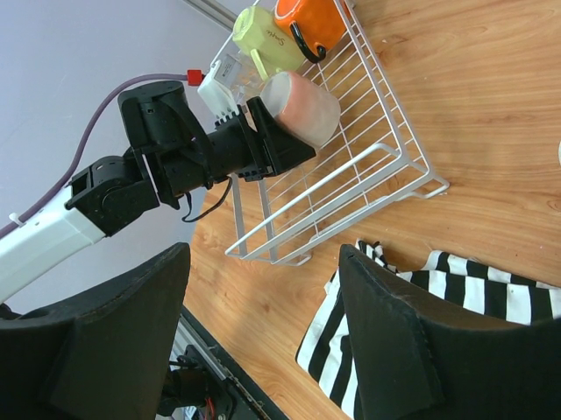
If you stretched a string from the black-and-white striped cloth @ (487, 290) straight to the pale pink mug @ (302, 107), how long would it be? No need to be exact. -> 293 millimeters.
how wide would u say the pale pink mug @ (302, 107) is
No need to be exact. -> 73 millimeters.
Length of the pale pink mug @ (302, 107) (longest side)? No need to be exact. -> 114 millimeters.
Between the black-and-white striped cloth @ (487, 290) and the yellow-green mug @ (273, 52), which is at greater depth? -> The yellow-green mug.
